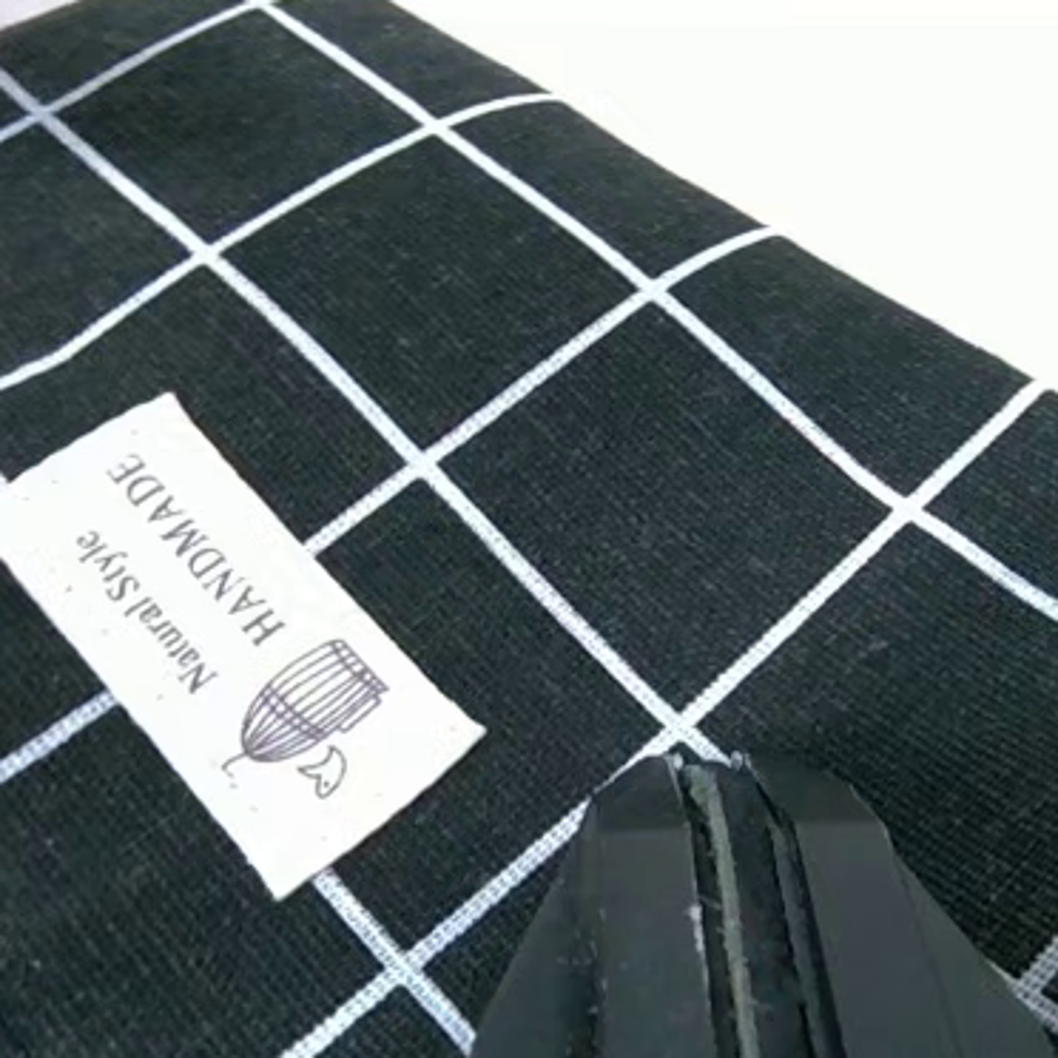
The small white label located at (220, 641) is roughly 2.3 centimeters across.
